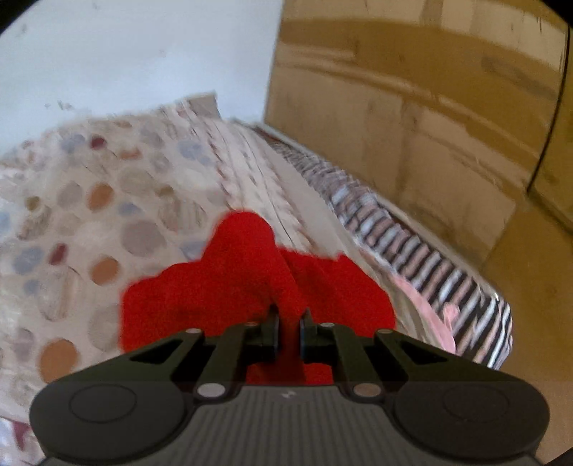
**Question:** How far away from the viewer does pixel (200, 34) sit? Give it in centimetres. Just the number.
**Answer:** 90.6

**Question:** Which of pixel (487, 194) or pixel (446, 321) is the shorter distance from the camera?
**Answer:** pixel (446, 321)

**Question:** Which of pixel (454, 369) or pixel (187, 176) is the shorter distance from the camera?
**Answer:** pixel (454, 369)

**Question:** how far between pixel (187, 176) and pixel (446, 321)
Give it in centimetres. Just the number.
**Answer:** 54.3

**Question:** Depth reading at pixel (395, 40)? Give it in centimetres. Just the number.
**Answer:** 59.9

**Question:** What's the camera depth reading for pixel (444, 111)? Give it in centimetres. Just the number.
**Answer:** 56.7

